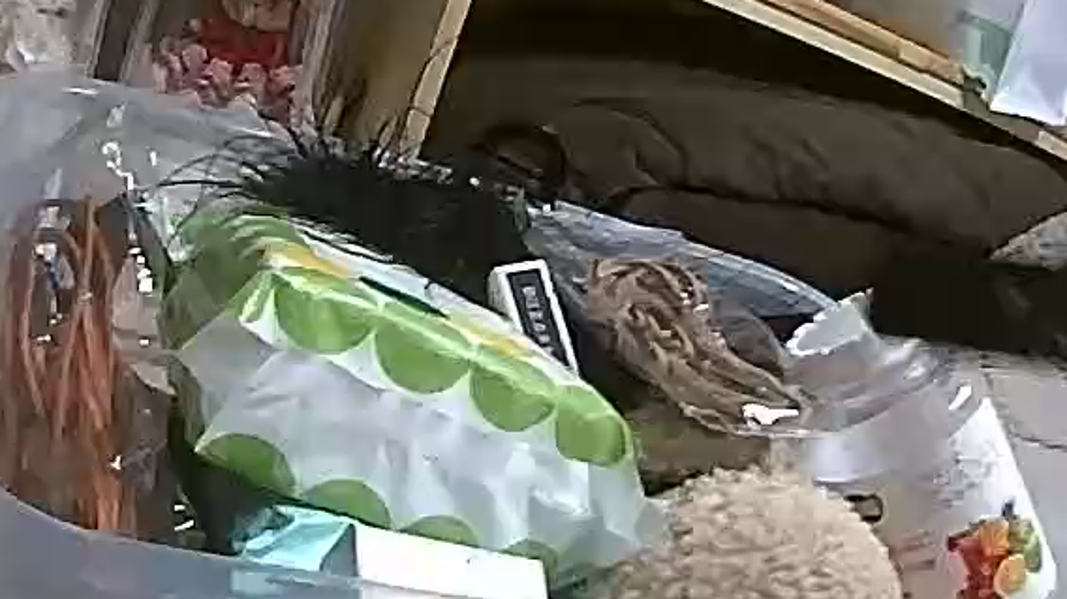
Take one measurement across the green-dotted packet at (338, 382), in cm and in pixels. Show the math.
True size ≈ 13.3 cm
Edge pixels: (166, 308), (645, 515)
Size in the image = sqrt((645 - 166)^2 + (515 - 308)^2) = 522 px
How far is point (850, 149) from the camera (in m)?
0.857
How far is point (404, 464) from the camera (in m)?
0.276
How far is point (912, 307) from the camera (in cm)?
19.5
